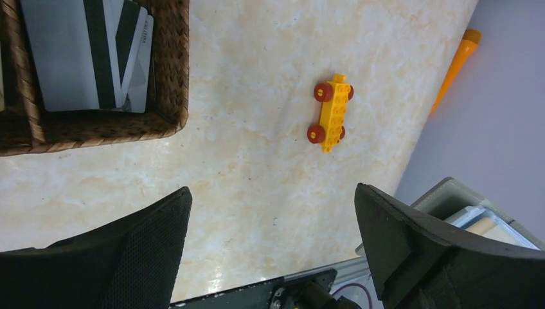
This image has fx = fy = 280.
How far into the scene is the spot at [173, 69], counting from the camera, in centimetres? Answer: Approximately 22.6 centimetres.
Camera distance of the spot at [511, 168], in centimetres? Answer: The camera is 60.5 centimetres from the spot at [511, 168].
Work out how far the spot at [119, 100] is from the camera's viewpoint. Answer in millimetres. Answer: Estimated at 241 millimetres.
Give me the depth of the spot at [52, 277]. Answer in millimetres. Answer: Depth: 55 millimetres.
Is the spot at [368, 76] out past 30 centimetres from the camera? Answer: yes
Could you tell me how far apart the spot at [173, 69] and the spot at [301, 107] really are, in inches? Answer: They're about 8.4 inches apart.
